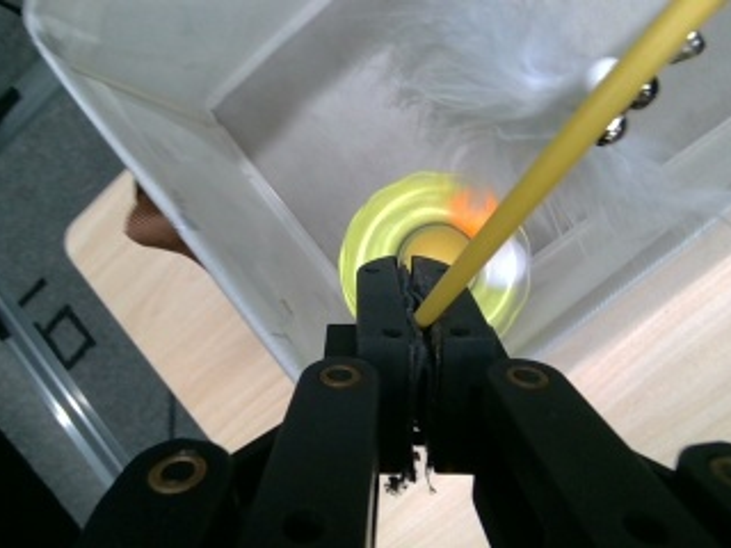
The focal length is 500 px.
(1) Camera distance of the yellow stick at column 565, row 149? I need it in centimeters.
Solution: 6.9 cm
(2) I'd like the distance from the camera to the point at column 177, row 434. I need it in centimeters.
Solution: 113.2 cm
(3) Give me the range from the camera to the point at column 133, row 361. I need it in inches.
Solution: 44.6 in
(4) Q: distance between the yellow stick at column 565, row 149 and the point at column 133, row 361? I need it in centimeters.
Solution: 122.2 cm
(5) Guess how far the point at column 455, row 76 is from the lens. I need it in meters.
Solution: 0.386 m
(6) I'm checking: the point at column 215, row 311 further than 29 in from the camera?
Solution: No
